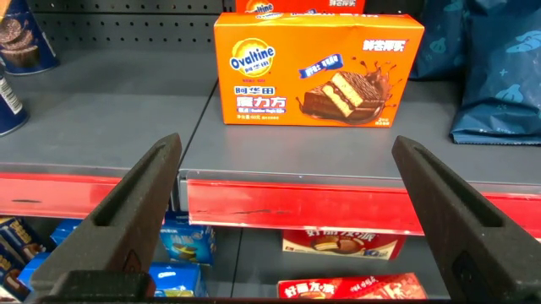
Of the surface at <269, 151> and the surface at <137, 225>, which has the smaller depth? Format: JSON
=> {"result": "surface at <137, 225>"}
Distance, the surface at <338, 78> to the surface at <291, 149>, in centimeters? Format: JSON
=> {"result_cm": 8.3}
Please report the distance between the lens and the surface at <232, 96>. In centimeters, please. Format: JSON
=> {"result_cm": 27.5}
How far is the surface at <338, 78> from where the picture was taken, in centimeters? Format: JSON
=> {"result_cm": 27.0}
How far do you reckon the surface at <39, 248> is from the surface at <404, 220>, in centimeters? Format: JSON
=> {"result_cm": 72.1}
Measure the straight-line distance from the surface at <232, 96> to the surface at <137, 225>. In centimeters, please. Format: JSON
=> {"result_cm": 20.7}
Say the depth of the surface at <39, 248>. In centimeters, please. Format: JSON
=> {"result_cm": 59.0}
